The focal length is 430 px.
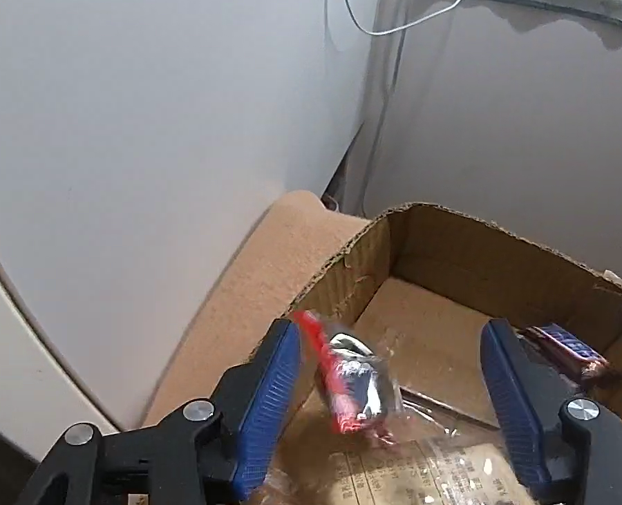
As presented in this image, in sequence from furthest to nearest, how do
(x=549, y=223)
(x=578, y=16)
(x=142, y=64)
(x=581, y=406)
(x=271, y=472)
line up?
1. (x=549, y=223)
2. (x=578, y=16)
3. (x=271, y=472)
4. (x=142, y=64)
5. (x=581, y=406)

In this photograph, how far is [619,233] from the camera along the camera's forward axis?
0.66 m

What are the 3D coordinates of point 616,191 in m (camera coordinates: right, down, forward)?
(0.538, -0.102, 0.609)

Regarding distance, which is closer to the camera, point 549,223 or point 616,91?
point 616,91

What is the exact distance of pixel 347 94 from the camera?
0.53 m

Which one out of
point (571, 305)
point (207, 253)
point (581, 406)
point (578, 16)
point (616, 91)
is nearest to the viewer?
point (581, 406)

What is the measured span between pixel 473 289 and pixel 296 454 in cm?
14.6

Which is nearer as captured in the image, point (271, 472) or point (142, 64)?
point (142, 64)

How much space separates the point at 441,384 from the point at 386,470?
8.6 cm

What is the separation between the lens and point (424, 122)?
0.67m

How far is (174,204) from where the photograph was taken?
21.6 centimetres

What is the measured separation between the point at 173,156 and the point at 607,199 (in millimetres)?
736

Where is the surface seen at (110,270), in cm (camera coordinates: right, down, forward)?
(-8.9, 0.9, 17.4)

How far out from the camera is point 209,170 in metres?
0.24

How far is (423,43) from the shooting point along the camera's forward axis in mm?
581

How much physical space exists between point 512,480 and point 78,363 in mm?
185

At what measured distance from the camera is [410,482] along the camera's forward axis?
0.452 ft

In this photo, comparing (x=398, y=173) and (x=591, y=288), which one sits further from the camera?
(x=398, y=173)

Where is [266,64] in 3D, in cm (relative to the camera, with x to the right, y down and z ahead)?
(-3.4, -12.5, 26.8)

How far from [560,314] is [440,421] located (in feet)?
0.33

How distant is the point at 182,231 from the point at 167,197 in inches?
1.20

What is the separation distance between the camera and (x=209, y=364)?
0.24m

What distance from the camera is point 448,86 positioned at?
61.3cm
